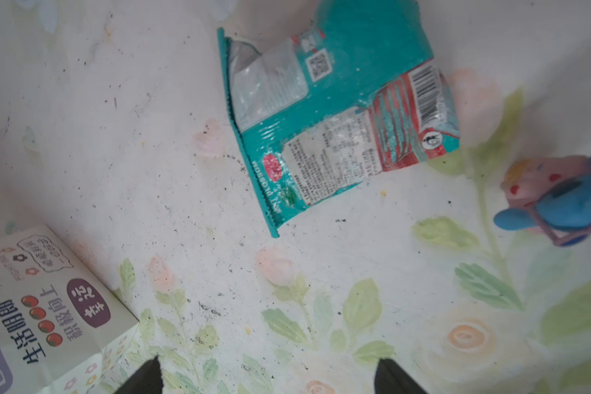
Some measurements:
Q: Quick one: fingertip distance to the small pink-and-blue toy, in inches?
A: about 5.6 inches
Q: how should the end effector move to reach the teal snack, relative to itself
(Unit: inches)
A: 1.6 inches to the right, 2.8 inches up, 4.5 inches forward
